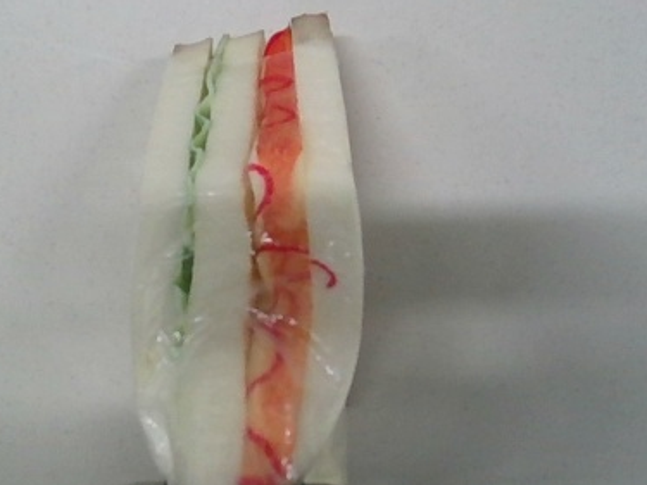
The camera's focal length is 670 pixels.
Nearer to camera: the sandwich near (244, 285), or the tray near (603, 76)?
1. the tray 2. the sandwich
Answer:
2.
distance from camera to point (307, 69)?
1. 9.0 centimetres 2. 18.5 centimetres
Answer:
2.
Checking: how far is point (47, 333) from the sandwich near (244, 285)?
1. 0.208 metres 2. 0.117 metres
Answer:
2.
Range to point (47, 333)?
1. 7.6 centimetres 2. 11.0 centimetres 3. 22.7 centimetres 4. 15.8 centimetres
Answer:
3.
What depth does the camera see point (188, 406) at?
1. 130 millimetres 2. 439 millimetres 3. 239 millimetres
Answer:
1.
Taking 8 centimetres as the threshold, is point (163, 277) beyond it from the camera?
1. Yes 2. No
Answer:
1.
